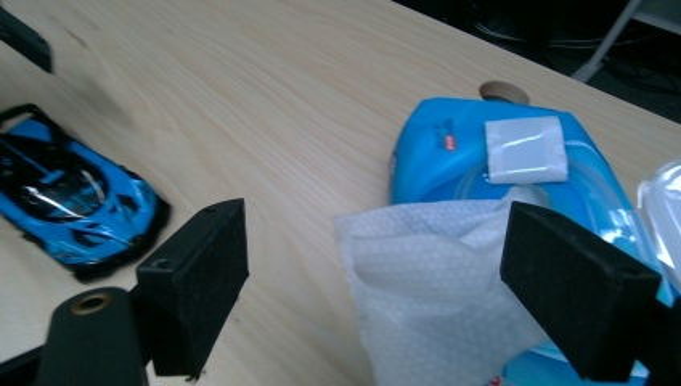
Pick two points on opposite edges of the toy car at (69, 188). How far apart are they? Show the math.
Real size ≈ 6.5 cm
Endpoints: (30, 241), (95, 153)
Apparent size = √((95 - 30)² + (241 - 153)²) = 109 px
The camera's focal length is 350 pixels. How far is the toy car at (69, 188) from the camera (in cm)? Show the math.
Distance from the camera = focal length · real size / apparent size = 350 · 6.5 / 109 = 20.9 cm
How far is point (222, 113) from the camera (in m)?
0.30
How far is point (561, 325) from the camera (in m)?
0.07
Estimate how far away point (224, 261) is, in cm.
8.1
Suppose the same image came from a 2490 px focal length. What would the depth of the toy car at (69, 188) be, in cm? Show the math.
Distance from the camera = focal length · real size / apparent size = 2490 · 6.5 / 109 = 148.5 cm
